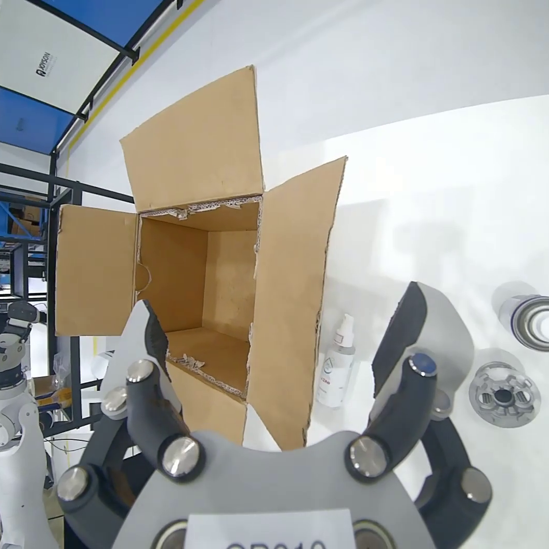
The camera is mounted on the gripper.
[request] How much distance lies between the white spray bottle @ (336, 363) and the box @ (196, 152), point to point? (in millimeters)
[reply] 339
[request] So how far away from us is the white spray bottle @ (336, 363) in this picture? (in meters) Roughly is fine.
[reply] 0.36
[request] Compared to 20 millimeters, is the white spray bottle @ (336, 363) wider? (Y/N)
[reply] Y
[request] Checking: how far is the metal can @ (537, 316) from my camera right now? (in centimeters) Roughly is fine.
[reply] 18
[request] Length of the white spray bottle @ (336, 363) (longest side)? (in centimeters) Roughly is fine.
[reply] 13
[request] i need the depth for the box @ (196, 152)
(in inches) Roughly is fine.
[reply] 13
